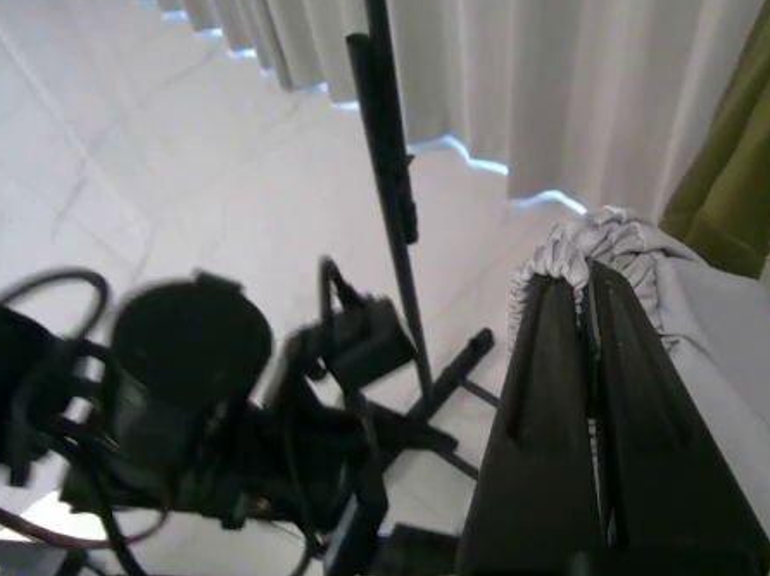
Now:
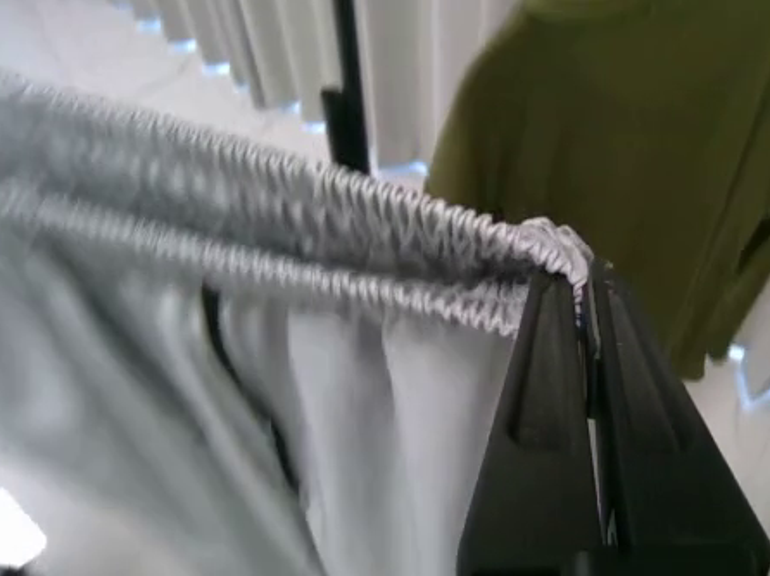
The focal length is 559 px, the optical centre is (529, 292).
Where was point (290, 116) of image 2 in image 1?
[318, 95]
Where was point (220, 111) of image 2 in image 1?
[248, 95]
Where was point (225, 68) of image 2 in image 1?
[251, 52]
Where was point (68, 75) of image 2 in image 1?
[100, 69]
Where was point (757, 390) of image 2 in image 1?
out of view
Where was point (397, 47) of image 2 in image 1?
[422, 12]
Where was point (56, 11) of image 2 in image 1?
[86, 7]
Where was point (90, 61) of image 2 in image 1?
[121, 54]
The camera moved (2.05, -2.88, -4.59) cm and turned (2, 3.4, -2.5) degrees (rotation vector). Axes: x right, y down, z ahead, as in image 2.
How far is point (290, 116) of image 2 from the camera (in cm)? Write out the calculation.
In image 1: (318, 95)
Lens distortion: small
Without the rotation = (318, 95) rotated by (-2, -3.4, 2.5) degrees = (291, 102)
Parallax in y = 102 - 116 = -14 px
Pixels from centre = 102 - 292 = -190 px
Depth = (focal length * move down - pixels from centre * move ahead) / parallax = (559 * (-2.88) - (-190) * (-4.59)) / (-14) = (-1609.92 - 872.1) / (-14) = -2482.02 / (-14) = 177.3 cm
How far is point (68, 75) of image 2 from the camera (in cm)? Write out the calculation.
In image 1: (100, 69)
Lens distortion: too large to triangulate
Depth: about 178.3 cm
